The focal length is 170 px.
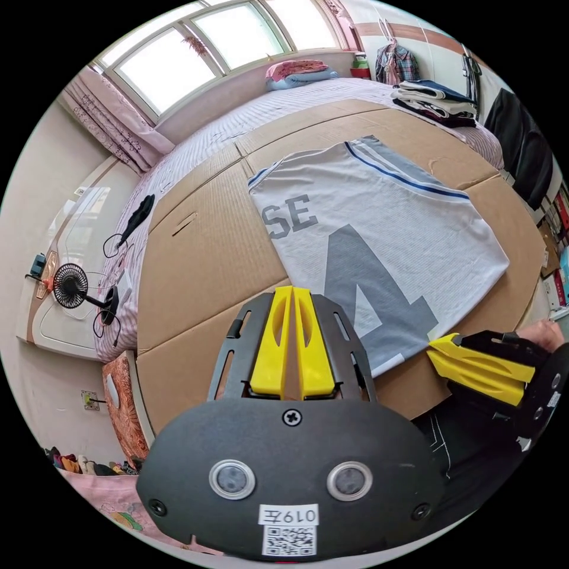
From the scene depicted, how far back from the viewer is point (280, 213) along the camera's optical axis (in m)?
0.326

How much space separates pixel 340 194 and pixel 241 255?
247mm

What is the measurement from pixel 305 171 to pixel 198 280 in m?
0.374

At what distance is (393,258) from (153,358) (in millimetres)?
642

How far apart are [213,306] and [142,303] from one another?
41.0 cm

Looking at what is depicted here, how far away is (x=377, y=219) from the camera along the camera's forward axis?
26.1 centimetres

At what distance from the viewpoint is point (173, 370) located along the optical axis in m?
0.334

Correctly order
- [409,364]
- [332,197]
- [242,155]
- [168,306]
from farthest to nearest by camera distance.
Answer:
1. [242,155]
2. [168,306]
3. [332,197]
4. [409,364]

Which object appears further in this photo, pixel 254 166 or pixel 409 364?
pixel 254 166

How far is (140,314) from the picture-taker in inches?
18.61

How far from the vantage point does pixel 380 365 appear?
196mm

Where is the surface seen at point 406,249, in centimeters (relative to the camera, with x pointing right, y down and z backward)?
(19.7, -6.7, -23.1)

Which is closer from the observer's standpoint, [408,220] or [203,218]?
[408,220]

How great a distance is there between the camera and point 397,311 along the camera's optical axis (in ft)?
0.705

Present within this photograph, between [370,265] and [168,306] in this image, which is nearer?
[370,265]

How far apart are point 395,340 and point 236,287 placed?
29.8 cm

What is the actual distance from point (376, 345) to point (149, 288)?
2.303 feet

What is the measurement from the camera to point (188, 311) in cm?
36.7

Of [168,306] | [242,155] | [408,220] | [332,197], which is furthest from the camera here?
[242,155]

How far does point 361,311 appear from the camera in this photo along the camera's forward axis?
0.767 ft

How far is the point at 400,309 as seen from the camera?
214 mm

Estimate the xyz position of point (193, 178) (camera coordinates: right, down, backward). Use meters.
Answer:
(-0.483, -0.572, -0.666)

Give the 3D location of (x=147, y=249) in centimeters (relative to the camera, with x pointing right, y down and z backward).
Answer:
(-66.5, -19.3, -61.2)
